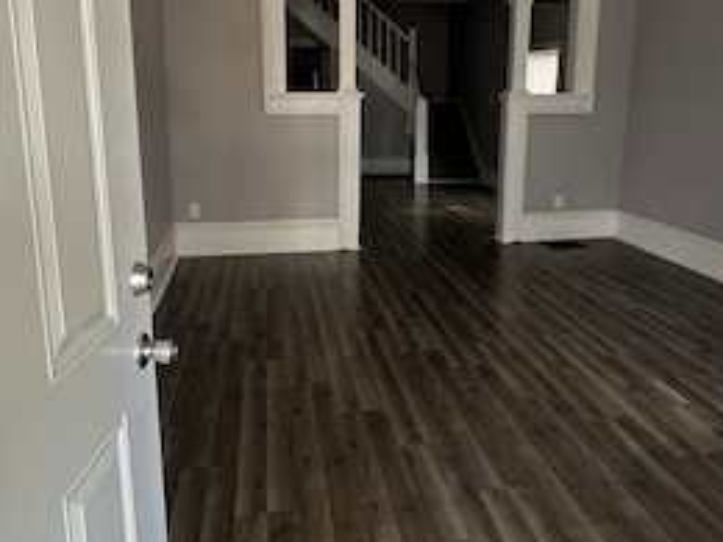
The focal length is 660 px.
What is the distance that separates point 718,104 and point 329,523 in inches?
155

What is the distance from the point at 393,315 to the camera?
3833 mm

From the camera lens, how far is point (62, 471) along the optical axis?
80cm

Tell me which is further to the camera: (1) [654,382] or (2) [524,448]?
(1) [654,382]

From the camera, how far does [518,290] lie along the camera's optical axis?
4.33m

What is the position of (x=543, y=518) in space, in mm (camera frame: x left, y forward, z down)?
(-539, 2094, 739)

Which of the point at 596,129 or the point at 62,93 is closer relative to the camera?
the point at 62,93

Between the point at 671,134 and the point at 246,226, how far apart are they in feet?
10.6

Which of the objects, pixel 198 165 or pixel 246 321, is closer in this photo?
pixel 246 321

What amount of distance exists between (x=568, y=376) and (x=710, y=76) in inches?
106

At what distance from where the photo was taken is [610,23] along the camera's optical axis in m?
5.28

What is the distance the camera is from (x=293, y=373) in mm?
3038

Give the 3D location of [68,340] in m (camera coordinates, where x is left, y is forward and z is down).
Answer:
(0.38, 0.82, 0.09)

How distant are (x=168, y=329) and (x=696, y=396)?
2529 mm

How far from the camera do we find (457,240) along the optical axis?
569 centimetres

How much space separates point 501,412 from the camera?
274 cm

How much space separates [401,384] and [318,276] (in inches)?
69.2

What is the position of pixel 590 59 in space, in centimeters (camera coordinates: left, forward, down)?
(-181, 534, -169)

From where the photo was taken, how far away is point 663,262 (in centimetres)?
507

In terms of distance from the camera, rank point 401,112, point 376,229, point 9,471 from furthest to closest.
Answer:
1. point 401,112
2. point 376,229
3. point 9,471

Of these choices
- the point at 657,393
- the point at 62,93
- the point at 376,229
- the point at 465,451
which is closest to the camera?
the point at 62,93

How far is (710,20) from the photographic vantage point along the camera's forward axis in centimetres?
451

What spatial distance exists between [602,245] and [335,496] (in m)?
4.00
